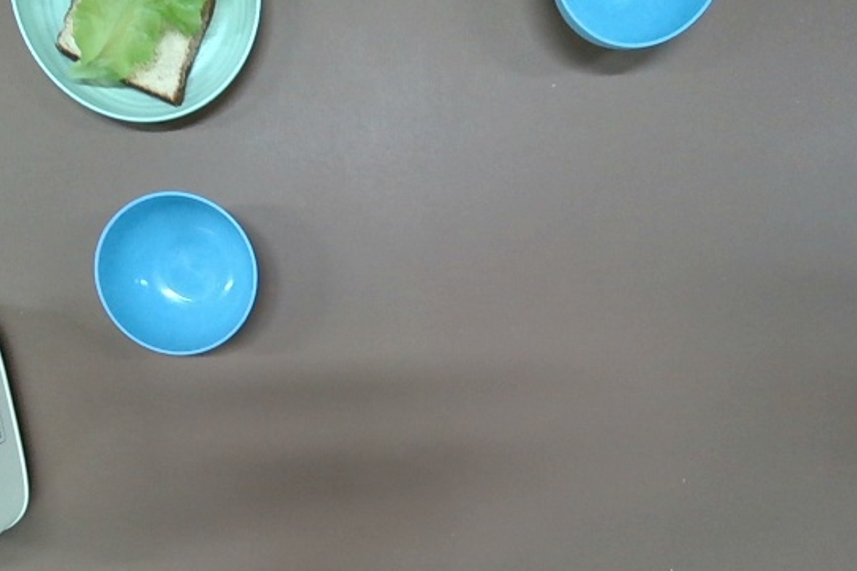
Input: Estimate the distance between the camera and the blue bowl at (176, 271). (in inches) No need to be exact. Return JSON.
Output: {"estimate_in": 22}
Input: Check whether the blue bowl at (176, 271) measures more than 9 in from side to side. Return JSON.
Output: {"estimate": false}
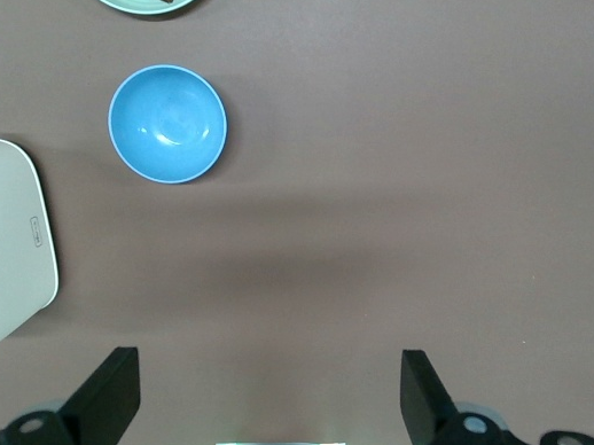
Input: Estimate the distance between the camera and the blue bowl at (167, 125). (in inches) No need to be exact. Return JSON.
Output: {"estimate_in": 22}
